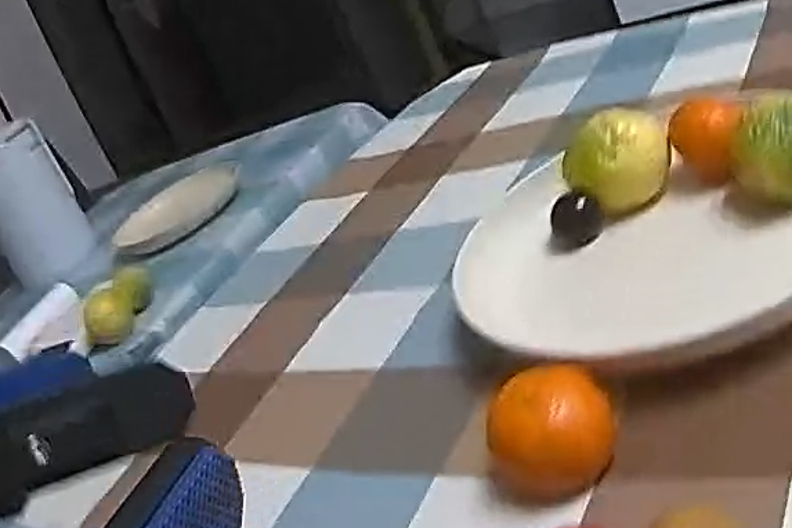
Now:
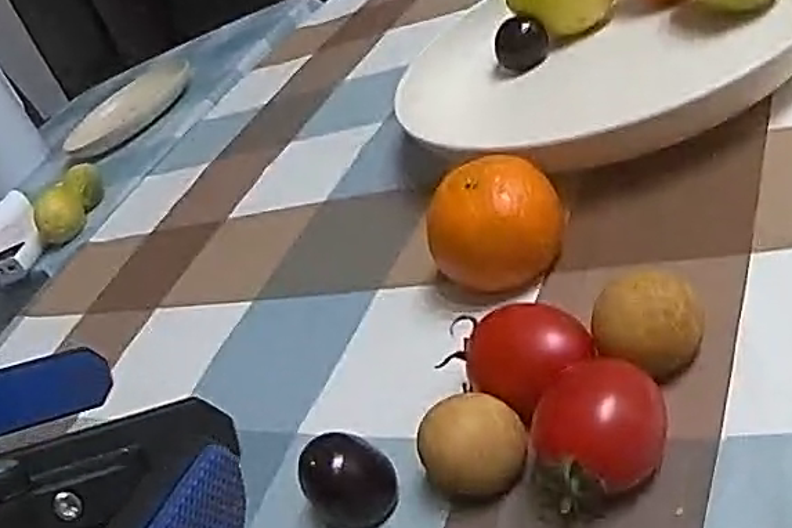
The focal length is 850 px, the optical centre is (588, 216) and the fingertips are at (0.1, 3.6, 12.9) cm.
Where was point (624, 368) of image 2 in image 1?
out of view
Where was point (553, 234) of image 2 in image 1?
[605, 445]
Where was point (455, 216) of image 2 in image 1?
[513, 426]
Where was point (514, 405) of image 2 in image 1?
out of view
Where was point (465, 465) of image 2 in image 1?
out of view
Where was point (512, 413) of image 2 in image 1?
out of view
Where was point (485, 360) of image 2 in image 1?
out of view
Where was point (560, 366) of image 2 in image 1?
out of view
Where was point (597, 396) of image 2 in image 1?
out of view
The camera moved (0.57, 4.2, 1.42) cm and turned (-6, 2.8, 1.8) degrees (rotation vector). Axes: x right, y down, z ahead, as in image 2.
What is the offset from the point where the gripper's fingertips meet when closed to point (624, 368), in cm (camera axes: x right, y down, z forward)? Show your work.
Same point in image 1: out of view, so can't triangulate
Depth by eye ≈ 19.7 cm
Right of the camera = (x - centre x) · depth / focal length = (624 - 588) · 19.7 / 850 = 0.8 cm
Down from the camera = (y - centre y) · depth / focal length = (368 - 216) · 19.7 / 850 = 3.5 cm
Offset = (right, down, depth) - fingertips = (0.8, 3.5, 19.7) - (0.1, 3.6, 12.9) = (0.7, -0.1, 6.8) cm
Between the fingers? no
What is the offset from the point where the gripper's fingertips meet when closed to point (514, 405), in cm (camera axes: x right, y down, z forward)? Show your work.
Same point in image 1: out of view, so can't triangulate
Depth by eye ≈ 21.3 cm
Right of the camera = (x - centre x) · depth / focal length = (514 - 588) · 21.3 / 850 = -1.9 cm
Down from the camera = (y - centre y) · depth / focal length = (405 - 216) · 21.3 / 850 = 4.7 cm
Offset = (right, down, depth) - fingertips = (-1.9, 4.7, 21.3) - (0.1, 3.6, 12.9) = (-2.0, 1.1, 8.4) cm
Between the fingers? no
